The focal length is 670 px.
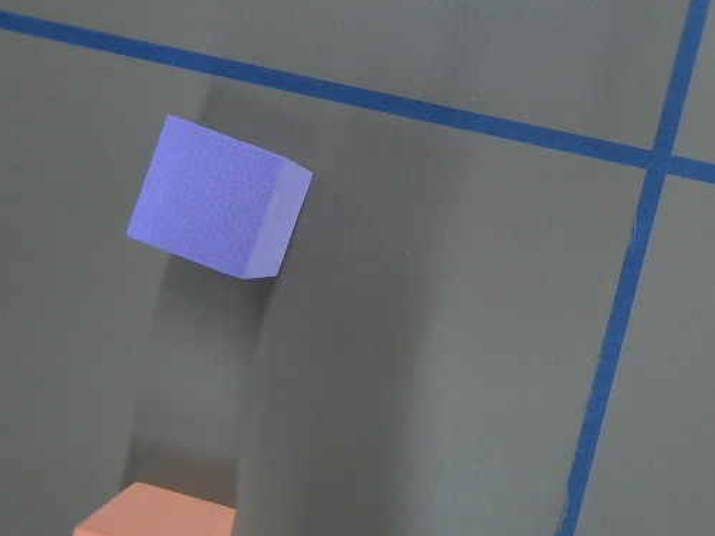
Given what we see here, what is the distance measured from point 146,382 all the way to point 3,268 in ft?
0.35

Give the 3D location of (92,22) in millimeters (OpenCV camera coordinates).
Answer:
(-148, -138, 378)

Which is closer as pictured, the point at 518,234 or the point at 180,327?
the point at 518,234

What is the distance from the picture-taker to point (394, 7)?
0.35 m

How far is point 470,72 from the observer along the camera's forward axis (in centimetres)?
35.1

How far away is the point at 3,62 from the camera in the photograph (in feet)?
1.27

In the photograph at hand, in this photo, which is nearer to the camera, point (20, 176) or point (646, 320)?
point (646, 320)

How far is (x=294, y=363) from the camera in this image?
1.219ft

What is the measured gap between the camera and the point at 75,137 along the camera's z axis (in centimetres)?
38.3

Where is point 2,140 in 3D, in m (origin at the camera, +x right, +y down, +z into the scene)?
(-0.203, -0.073, 0.389)

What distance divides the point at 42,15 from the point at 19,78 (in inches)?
1.50

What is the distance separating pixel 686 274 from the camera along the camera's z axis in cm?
34.0

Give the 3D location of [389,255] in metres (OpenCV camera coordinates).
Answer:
(0.018, -0.007, 0.361)

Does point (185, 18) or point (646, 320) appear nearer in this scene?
point (646, 320)

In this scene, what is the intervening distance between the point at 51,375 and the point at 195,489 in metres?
0.11

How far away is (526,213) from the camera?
0.35 meters

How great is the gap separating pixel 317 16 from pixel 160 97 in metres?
0.10

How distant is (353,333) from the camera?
36.6 cm

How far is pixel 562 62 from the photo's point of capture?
1.128ft

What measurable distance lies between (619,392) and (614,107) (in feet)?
0.49

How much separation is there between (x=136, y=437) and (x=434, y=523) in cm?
17.5
